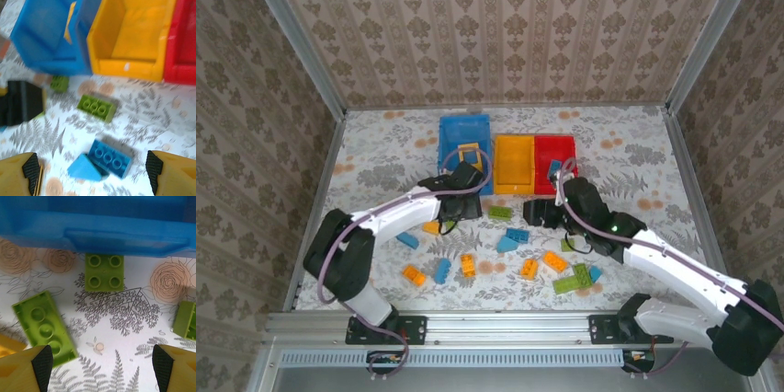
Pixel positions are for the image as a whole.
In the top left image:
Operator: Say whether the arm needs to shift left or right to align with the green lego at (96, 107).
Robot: right
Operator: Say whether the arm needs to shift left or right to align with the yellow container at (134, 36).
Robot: right
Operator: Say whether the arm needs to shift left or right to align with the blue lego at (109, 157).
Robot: right
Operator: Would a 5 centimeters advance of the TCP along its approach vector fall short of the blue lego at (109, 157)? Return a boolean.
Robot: true
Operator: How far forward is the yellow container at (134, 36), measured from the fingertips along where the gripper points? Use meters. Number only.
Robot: 0.261
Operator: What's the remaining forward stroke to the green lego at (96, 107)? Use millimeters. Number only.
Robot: 172
